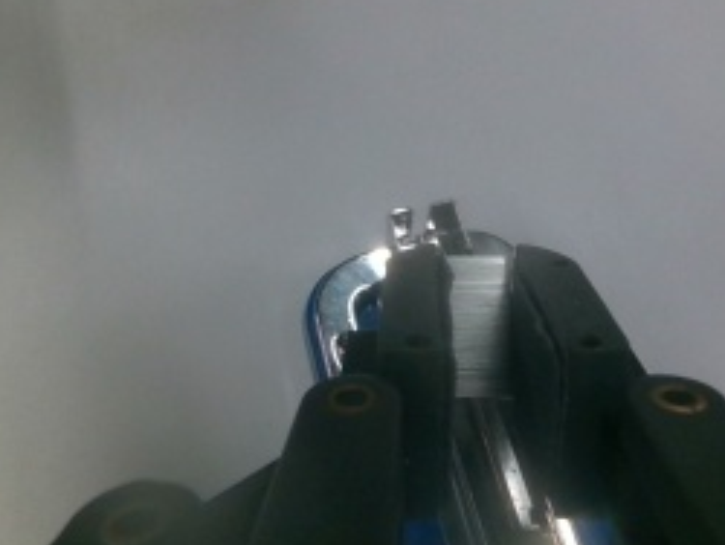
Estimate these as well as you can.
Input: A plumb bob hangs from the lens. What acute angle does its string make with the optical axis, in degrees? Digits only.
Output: 25
